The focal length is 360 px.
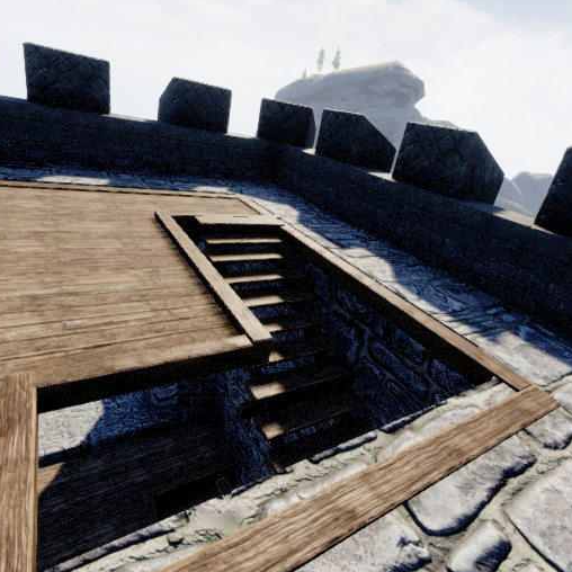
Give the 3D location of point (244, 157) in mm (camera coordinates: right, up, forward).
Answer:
(-1014, 3230, 8818)

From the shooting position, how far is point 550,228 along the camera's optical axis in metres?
4.36

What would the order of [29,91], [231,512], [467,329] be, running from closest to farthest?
[231,512] < [467,329] < [29,91]

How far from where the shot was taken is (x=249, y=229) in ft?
19.3

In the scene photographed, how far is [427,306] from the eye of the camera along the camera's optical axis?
4.12m

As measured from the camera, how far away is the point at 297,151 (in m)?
8.31

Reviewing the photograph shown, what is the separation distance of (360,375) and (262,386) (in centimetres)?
149

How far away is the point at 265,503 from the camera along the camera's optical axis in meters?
1.78

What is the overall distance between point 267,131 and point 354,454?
8.83 metres

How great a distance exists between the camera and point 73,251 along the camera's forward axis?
12.4 ft

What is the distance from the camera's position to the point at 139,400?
32.8ft

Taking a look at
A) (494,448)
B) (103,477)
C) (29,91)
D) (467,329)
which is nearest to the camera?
(494,448)

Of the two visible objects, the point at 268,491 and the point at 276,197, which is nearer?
the point at 268,491

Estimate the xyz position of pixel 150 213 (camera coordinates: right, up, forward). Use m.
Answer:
(-2.01, 1.09, 5.35)

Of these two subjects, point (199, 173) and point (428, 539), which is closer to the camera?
point (428, 539)

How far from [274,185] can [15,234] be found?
247 inches

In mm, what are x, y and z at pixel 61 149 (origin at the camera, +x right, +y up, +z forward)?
(-4330, 2663, 6941)

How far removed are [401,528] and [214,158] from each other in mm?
8227

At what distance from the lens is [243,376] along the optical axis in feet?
27.4

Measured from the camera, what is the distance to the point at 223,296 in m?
3.32

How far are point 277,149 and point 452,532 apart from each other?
8.71m

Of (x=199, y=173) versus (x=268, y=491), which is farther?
(x=199, y=173)

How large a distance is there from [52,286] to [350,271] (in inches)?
125
